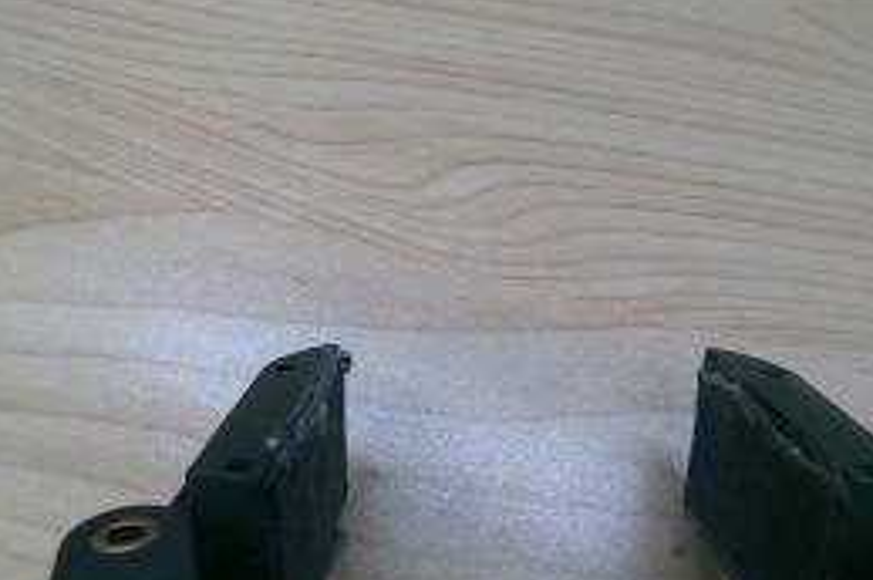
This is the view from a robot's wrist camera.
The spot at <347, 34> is 0 mm above the table.
